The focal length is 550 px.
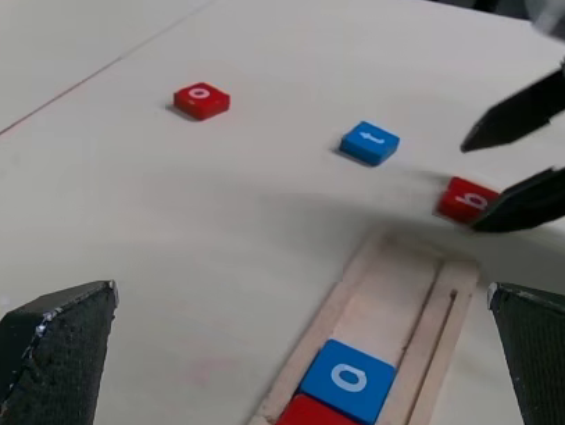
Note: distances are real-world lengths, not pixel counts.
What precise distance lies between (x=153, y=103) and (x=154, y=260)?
0.170 meters

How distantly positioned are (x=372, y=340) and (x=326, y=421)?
52 millimetres

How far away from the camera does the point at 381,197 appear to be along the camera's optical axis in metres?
0.336

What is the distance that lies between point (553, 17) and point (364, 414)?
0.194 m

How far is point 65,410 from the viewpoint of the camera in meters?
0.074

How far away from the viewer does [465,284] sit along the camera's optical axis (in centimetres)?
27.7

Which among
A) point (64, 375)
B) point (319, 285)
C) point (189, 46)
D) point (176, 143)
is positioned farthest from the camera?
point (189, 46)

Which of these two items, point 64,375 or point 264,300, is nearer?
point 64,375

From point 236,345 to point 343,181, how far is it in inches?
5.91

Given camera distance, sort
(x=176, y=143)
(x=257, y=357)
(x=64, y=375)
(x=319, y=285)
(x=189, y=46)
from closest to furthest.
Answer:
(x=64, y=375)
(x=257, y=357)
(x=319, y=285)
(x=176, y=143)
(x=189, y=46)

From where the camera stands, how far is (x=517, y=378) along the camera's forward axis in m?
0.094

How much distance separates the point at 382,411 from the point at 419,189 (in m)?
0.176

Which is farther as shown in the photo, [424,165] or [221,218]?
[424,165]

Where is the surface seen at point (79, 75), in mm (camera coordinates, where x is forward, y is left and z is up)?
(418, 155, 104)

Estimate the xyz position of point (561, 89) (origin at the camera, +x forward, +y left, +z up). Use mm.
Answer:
(309, -151, 66)

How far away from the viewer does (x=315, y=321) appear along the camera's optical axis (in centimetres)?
24.1

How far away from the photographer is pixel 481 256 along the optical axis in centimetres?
30.2

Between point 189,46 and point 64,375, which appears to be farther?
point 189,46

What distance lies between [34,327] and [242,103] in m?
0.357

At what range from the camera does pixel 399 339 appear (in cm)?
24.1

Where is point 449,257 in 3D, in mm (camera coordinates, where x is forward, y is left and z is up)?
(291, -87, -24)

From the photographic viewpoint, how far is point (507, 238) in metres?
0.319

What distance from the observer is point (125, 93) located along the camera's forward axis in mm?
402
